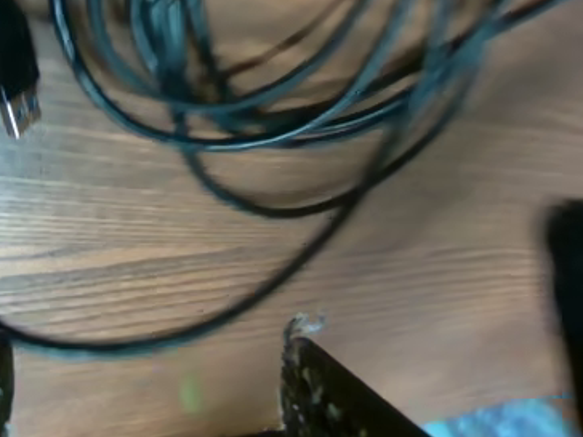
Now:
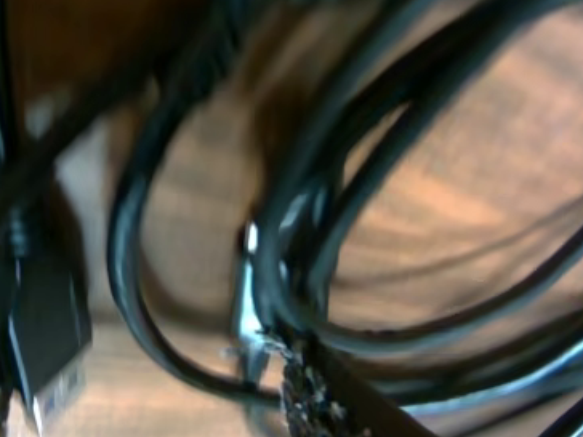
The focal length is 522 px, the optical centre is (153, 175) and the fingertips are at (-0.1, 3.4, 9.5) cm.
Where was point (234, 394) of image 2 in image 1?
[168, 138]
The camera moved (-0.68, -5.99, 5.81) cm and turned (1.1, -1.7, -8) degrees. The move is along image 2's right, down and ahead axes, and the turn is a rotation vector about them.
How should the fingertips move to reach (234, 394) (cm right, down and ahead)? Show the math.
Match in image 1: (168, 138)
Lens distortion: small
Corrected for the turn = (168, 138) rotated by (-1.1, 1.7, 8) degrees = (188, 152)
Parallax in y = 152 - 394 = -242 px
Pixels from centre = 152 - 175 = -23 px
Depth = (focal length * move down - pixels from centre * move ahead) / parallax = (522 * (-5.99) - (-23) * 5.81) / (-242) = (-3126.78 - (-133.63)) / (-242) = -2993.15 / (-242) = 12.4 cm
Right of the camera = (x - centre x) * depth / focal length = (234 - 153) * 12.4 / 522 = 1.9 cm
Down from the camera = (y - centre y) * depth / focal length = (394 - 175) * 12.4 / 522 = 5.2 cm
From the fingertips = (right, down, depth) - fingertips = (1.9, 5.2, 12.4) - (-0.1, 3.4, 9.5) = (2.0, 1.8, 2.9) cm
If I closed now, would that point be between the fingertips? no
